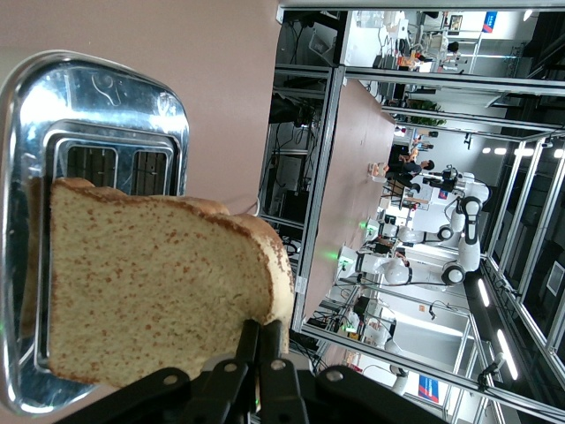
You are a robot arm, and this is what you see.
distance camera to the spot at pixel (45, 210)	20 cm
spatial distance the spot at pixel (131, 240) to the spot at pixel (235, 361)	9 cm
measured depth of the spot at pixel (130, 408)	9 cm
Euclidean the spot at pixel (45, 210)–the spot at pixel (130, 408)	15 cm
